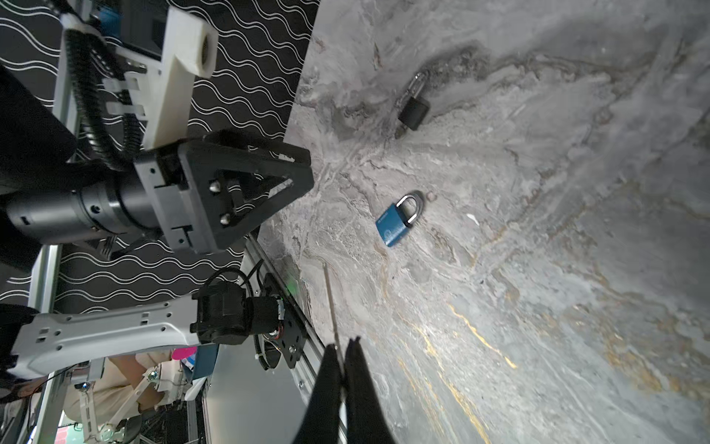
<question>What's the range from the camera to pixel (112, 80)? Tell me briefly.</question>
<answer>The depth of pixel (112, 80) is 166 mm.</answer>
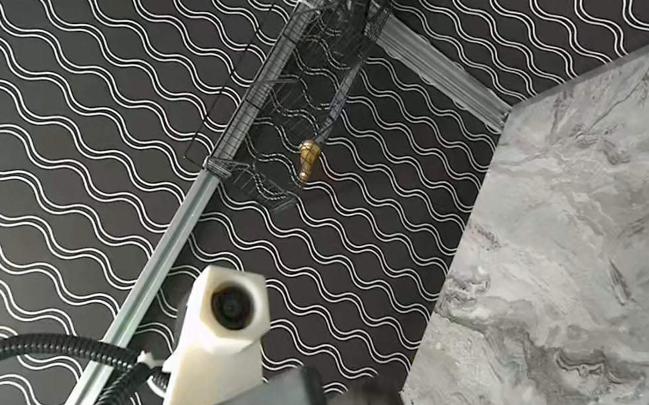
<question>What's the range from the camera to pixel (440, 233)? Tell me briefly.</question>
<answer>The depth of pixel (440, 233) is 790 mm.</answer>
